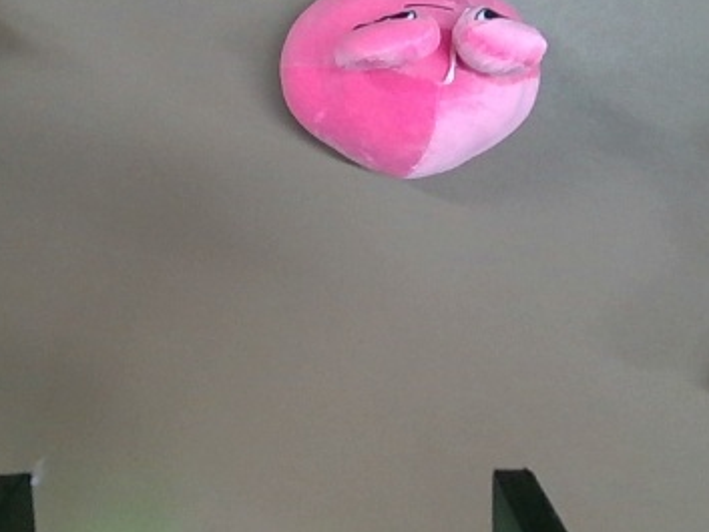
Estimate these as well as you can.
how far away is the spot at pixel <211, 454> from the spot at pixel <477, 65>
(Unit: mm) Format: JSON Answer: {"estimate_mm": 450}
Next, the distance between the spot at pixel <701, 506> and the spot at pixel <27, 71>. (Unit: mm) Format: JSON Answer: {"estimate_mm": 720}
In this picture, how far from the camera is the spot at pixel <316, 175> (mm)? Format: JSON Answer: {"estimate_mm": 666}
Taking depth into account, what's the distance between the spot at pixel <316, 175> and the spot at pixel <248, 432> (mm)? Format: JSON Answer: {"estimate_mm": 250}
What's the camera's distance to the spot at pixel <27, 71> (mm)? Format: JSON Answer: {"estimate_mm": 644}
